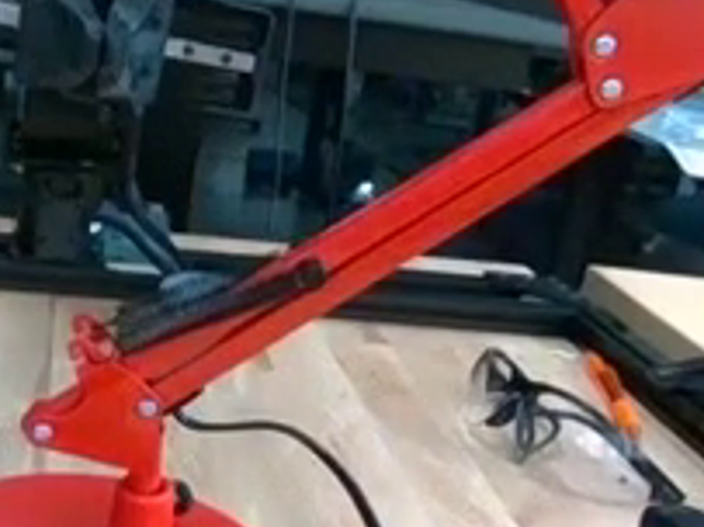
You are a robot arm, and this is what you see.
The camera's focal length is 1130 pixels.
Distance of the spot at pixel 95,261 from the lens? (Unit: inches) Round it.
30 inches
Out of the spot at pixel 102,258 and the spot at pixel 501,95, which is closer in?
The spot at pixel 102,258
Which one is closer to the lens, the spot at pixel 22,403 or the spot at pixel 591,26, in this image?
The spot at pixel 591,26
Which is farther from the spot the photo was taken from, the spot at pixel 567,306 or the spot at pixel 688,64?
The spot at pixel 567,306
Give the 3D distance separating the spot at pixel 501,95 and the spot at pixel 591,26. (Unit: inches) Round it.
34 inches
